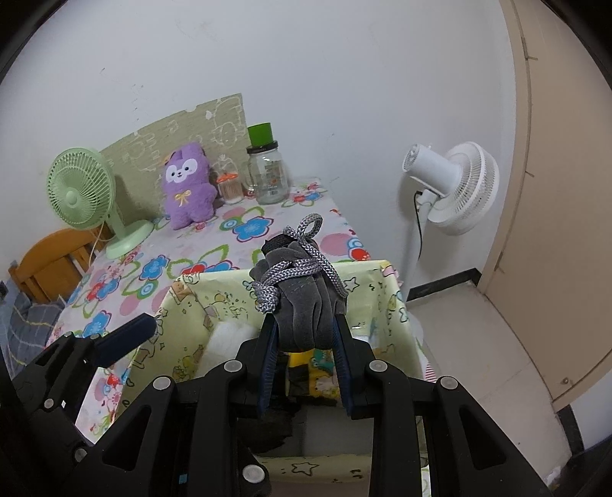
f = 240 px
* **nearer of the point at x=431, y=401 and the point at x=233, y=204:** the point at x=431, y=401
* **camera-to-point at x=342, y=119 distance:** 56.8 cm
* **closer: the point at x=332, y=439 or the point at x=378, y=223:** the point at x=332, y=439
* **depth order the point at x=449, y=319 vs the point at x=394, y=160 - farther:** the point at x=449, y=319
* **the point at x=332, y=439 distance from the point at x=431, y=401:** 13.3 cm
